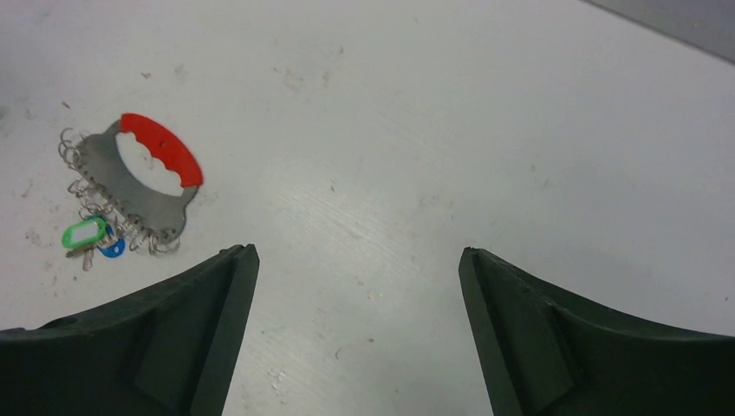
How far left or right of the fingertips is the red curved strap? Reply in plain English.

The horizontal offset in the image from the tool tip to the red curved strap is 189 mm left.

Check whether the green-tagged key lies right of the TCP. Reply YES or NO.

NO

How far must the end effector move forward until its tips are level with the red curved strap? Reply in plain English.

Depth-wise, along the approach, the red curved strap lies in front of the fingers by 195 mm.

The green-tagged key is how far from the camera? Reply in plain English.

Looking through the camera, the green-tagged key is about 354 mm away.

